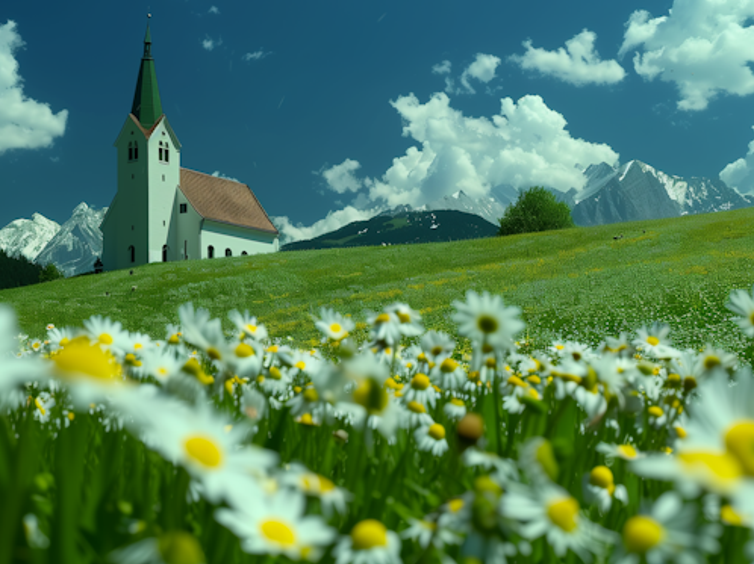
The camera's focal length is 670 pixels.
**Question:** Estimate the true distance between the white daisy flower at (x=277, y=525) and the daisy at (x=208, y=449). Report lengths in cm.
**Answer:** around 3.7 centimeters

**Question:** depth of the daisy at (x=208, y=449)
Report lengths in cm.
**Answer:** around 23.7 centimeters

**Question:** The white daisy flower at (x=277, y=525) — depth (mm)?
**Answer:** around 239 millimeters

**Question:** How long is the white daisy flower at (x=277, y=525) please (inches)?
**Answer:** around 1.7 inches

